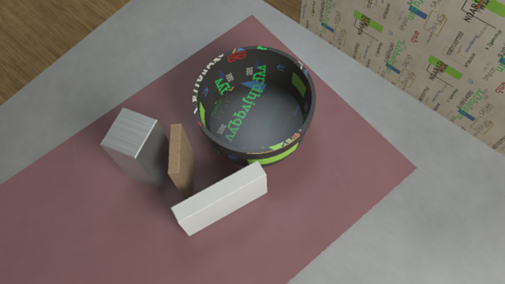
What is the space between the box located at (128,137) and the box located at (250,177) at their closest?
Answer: Approximately 42 millimetres
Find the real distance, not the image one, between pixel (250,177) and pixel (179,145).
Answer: Approximately 69 millimetres
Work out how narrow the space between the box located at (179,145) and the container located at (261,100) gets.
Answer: Approximately 14 millimetres
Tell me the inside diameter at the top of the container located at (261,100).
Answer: Approximately 109 millimetres
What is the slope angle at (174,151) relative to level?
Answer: Approximately 1°
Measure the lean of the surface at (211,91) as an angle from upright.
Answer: Approximately 8°
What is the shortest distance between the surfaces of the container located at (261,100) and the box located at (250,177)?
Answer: Approximately 5 millimetres
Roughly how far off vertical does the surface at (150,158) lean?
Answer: Approximately 0°
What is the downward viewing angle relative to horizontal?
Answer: Approximately 65°
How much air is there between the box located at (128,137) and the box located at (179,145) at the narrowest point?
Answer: Approximately 8 millimetres
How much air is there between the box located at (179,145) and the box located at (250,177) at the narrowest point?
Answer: Approximately 18 millimetres
